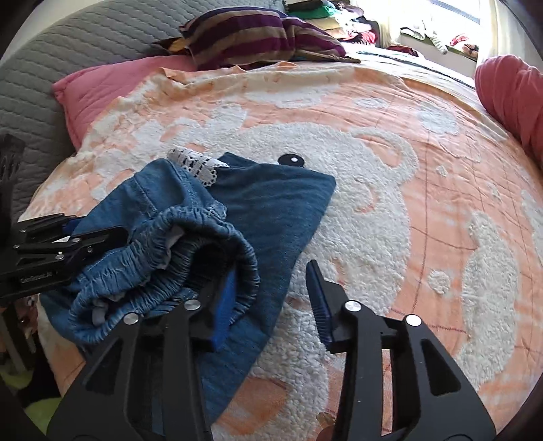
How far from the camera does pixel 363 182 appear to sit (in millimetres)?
184

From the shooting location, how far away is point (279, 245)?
0.400ft

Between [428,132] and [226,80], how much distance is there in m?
0.43

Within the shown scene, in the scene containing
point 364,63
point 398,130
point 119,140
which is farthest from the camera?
point 364,63

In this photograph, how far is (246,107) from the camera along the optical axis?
0.34 m

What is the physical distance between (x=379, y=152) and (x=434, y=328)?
0.19 m

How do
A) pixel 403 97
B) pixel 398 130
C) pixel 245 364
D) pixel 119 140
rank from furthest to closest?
pixel 119 140 → pixel 403 97 → pixel 398 130 → pixel 245 364

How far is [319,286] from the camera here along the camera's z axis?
0.09 m

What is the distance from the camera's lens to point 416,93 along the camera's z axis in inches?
12.84

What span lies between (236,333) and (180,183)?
0.369ft

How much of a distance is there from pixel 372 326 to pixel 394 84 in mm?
510

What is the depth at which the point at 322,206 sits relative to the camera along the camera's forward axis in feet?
0.46

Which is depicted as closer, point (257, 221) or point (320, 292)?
point (320, 292)

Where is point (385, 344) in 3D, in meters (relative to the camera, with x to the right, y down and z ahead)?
(0.044, 0.050, 0.061)

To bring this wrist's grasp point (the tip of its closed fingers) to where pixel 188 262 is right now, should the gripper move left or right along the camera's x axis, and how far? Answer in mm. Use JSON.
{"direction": "left", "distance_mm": 42}

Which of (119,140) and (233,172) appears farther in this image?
(119,140)

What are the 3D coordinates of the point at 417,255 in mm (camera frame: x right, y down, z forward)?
(113, 30, 131)

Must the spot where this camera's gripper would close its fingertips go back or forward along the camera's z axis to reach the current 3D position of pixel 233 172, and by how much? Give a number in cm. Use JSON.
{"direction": "forward", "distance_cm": 3.6}

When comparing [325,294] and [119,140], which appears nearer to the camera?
[325,294]

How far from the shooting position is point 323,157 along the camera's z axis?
212mm

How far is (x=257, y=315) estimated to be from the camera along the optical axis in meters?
0.10

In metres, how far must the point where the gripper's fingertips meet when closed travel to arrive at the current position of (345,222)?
0.07

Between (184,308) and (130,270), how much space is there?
0.145ft

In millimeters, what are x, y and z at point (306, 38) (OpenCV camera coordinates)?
(122, -603, 507)

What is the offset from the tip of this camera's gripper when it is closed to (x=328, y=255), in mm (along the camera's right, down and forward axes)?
(39, -9, 12)

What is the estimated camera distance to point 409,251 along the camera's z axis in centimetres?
13.5

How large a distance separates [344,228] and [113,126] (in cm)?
55.2
